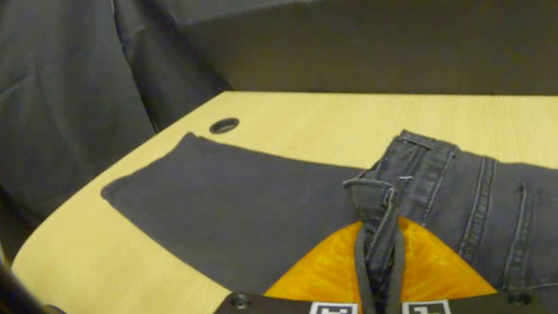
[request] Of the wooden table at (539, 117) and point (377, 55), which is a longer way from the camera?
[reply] point (377, 55)
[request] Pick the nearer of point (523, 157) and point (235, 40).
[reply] point (523, 157)
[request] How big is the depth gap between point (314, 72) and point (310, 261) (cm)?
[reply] 35.8
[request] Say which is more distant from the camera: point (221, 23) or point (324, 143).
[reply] point (221, 23)
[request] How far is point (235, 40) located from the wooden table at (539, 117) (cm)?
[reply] 49.4
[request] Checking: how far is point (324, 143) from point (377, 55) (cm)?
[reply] 17.1
